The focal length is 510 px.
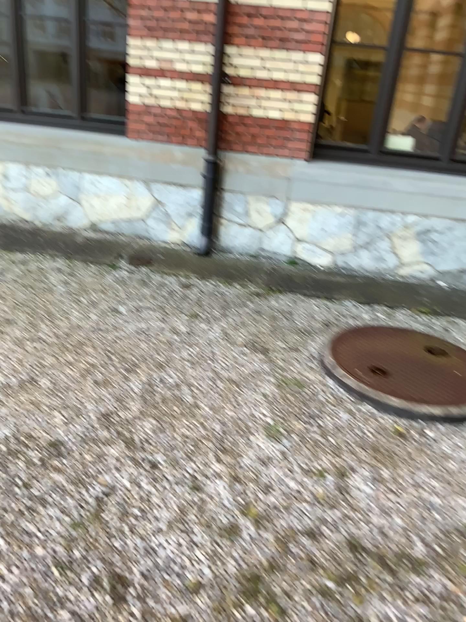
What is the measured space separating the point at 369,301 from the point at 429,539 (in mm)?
2265

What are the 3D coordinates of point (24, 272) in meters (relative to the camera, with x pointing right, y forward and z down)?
(-1.54, 3.80, -0.24)

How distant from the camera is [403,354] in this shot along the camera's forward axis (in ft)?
9.70

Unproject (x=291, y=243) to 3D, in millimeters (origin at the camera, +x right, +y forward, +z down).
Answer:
(514, 4457, -532)

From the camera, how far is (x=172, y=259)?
4.36 meters

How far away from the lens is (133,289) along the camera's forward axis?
372cm

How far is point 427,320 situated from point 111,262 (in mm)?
2480

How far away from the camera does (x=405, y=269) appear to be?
4.38 metres

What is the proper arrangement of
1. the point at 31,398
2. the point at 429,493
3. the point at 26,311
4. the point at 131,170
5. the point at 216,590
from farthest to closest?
the point at 131,170 > the point at 26,311 > the point at 31,398 > the point at 429,493 > the point at 216,590

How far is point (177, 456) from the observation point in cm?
211

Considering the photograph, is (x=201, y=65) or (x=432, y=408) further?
(x=201, y=65)

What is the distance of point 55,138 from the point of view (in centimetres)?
450

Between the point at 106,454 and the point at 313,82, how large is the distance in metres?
3.28

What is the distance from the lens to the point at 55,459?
2.05 metres

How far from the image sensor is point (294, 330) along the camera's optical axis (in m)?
3.30

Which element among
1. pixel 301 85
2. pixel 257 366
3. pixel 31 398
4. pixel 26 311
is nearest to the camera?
pixel 31 398

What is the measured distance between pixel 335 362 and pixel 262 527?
1.22 meters

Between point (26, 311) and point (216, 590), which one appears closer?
point (216, 590)

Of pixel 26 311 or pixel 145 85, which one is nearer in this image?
pixel 26 311

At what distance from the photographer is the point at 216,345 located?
3.04m

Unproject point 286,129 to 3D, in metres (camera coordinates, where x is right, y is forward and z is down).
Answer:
(0.44, 4.18, -1.43)

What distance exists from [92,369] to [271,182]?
2.34 m

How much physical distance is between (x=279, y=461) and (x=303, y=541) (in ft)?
1.32
